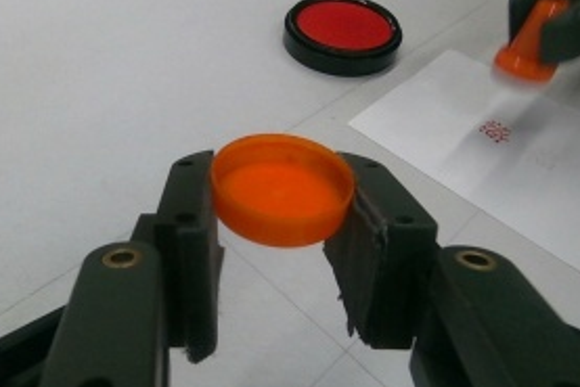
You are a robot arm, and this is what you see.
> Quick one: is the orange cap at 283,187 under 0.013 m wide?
No.
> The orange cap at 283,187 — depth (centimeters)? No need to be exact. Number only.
10
